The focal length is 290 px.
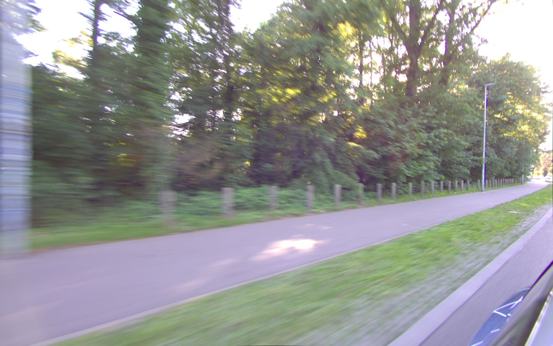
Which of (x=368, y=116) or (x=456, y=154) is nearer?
(x=368, y=116)

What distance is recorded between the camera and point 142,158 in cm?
835

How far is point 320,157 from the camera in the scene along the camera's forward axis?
12.8 metres

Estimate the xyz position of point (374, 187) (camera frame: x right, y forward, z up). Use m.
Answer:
(5.73, 16.13, -0.95)

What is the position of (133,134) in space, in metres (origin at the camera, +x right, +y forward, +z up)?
(-3.56, 7.31, 0.87)

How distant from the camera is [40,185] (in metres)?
6.19

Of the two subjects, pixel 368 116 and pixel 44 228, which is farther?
pixel 368 116

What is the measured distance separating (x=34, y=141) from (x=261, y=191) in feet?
21.3

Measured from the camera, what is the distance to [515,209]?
38.8ft

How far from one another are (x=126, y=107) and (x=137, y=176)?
2.08m

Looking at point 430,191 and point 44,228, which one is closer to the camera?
point 44,228

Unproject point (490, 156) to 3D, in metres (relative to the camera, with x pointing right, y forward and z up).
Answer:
(20.08, 26.35, 1.21)

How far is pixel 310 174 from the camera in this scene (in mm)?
13099

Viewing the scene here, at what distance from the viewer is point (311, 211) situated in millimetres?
9728

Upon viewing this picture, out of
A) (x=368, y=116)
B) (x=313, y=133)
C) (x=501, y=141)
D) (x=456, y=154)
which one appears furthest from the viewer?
(x=501, y=141)

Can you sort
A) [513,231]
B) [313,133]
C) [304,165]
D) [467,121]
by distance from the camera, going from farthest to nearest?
[467,121]
[304,165]
[313,133]
[513,231]

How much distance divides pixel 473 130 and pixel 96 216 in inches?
1123

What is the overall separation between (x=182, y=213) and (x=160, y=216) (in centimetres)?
55

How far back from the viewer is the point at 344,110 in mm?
16025

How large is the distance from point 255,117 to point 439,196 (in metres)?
11.6

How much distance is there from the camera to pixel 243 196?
30.1 feet

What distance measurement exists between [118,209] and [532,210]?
15303mm

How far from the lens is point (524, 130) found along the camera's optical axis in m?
33.8
